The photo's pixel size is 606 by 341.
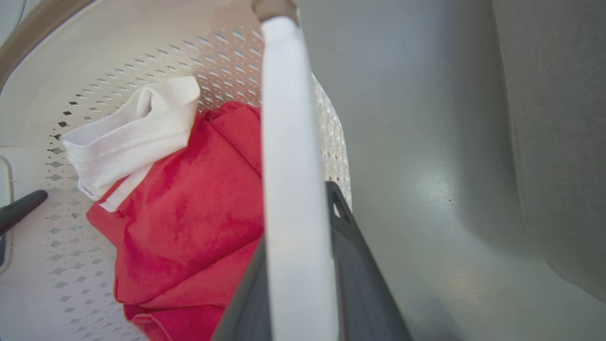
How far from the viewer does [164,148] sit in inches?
5.92

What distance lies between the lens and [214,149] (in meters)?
0.15

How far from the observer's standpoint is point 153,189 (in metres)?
0.15

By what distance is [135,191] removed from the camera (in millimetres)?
160

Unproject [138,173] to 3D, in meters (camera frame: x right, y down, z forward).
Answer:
(-0.115, 0.003, 0.158)

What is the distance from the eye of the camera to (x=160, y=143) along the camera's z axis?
0.489ft

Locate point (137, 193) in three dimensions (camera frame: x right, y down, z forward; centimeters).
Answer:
(-11.7, 1.7, 16.0)

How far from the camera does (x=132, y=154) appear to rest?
5.90 inches

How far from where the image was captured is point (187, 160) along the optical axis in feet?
0.51

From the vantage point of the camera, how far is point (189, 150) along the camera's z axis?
6.09 inches

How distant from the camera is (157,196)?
15.5cm
